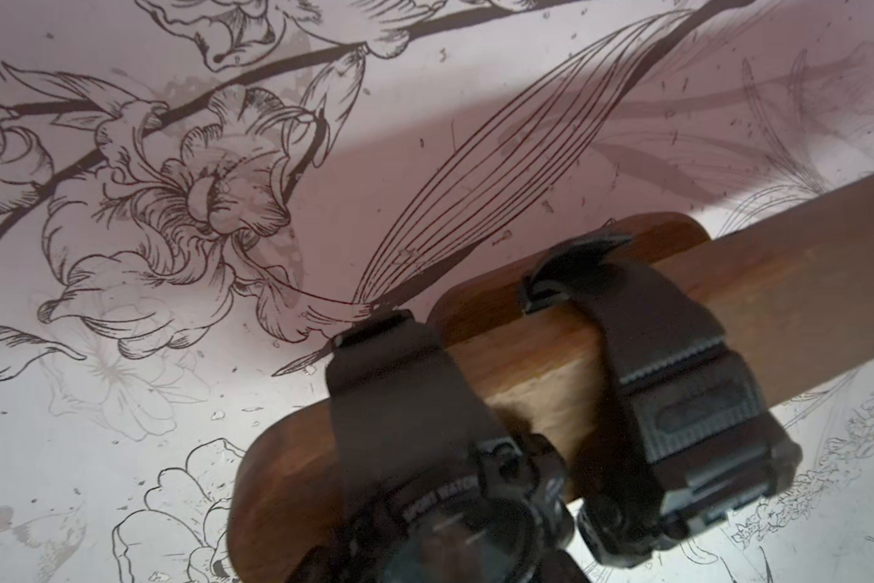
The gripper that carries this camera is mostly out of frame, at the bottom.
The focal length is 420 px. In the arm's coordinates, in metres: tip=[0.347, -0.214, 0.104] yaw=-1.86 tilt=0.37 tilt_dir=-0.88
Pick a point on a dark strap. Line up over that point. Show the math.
Dark strap: at (409, 415)
Where the gripper would land: (442, 573)
Error right in the image ≈ -0.008 m
Error up in the image ≈ 0.036 m
Image right, in the arm's axes = (cos(yaw), sin(yaw)) = (cos(-1.86), sin(-1.86)) = (-0.285, -0.958)
Image up, in the arm's axes = (-sin(yaw), cos(yaw)) = (0.958, -0.285)
Move = error right × image right + error up × image up = -0.008 × (-0.285, -0.958) + 0.036 × (0.958, -0.285) = (0.037, -0.003) m
Target = tip + move = (0.347, -0.214) + (0.037, -0.003) = (0.384, -0.217) m
Length of the move = √(0.037² + (-0.003)²) = 0.037 m
Lined up to begin with (within 0.02 m)? 0.037 ≥ 0.02, so no
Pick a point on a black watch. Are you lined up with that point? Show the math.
Black watch: at (455, 512)
Where the gripper would land: (442, 573)
Error right in the image ≈ -0.001 m
Error up in the image ≈ 0.022 m
Image right, in the arm's axes = (cos(yaw), sin(yaw)) = (cos(-1.86), sin(-1.86)) = (-0.285, -0.958)
Image up, in the arm's axes = (-sin(yaw), cos(yaw)) = (0.958, -0.285)
Move = error right × image right + error up × image up = -0.001 × (-0.285, -0.958) + 0.022 × (0.958, -0.285) = (0.021, -0.005) m
Target = tip + move = (0.347, -0.214) + (0.021, -0.005) = (0.368, -0.219) m
Length of the move = √(0.021² + (-0.005)²) = 0.022 m
Lined up (within 0.02 m)? 0.022 ≥ 0.02, so no
